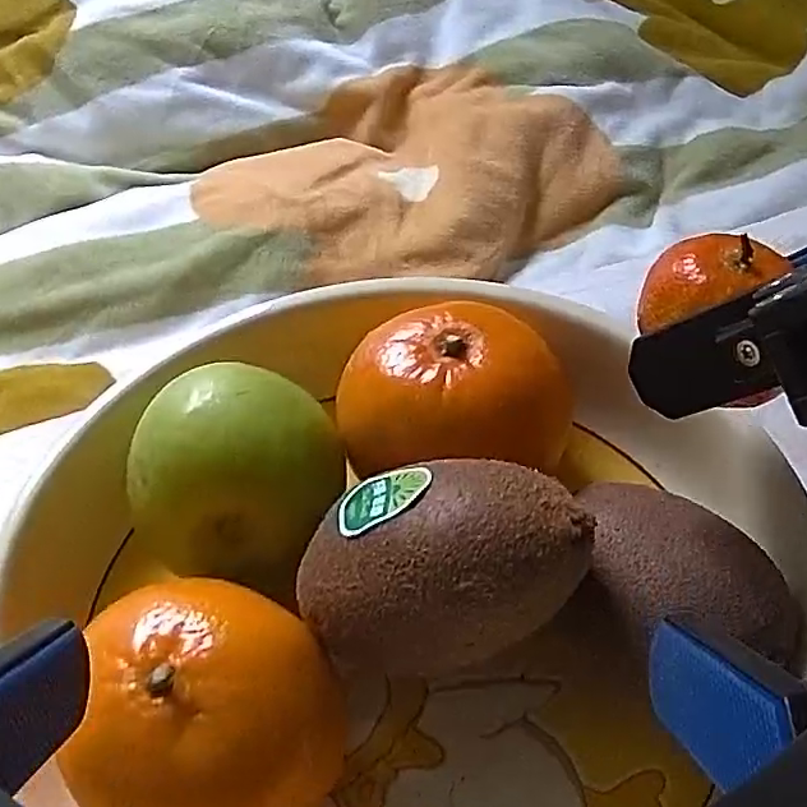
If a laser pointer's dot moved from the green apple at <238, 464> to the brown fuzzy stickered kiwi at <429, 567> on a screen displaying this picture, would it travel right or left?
right
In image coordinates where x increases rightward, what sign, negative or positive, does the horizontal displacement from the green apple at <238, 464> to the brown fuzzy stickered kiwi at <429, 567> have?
positive
